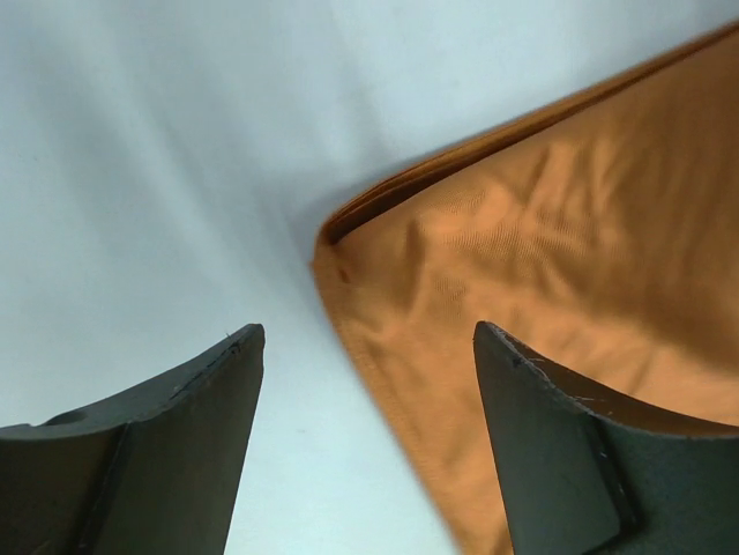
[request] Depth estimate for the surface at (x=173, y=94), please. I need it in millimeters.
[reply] 160mm
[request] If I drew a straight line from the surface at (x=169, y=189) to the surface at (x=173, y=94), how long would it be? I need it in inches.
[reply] 1.3in
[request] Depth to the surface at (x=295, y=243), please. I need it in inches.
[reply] 7.3in
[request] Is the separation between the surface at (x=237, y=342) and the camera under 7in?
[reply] Yep
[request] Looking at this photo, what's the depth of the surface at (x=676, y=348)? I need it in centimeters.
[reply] 23.7cm
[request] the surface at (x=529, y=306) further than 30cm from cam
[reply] Nope
